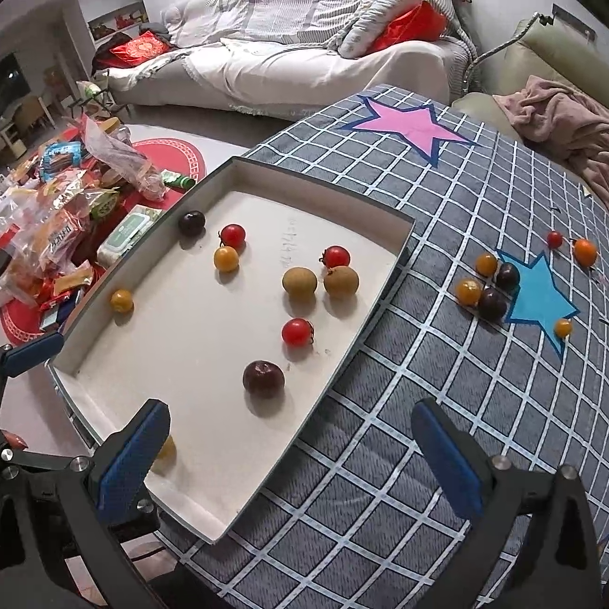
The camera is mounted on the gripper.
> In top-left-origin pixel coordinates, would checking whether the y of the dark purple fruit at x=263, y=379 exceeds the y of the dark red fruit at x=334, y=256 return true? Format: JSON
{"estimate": "yes"}
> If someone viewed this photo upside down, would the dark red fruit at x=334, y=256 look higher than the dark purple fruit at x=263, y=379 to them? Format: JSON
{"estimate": "no"}
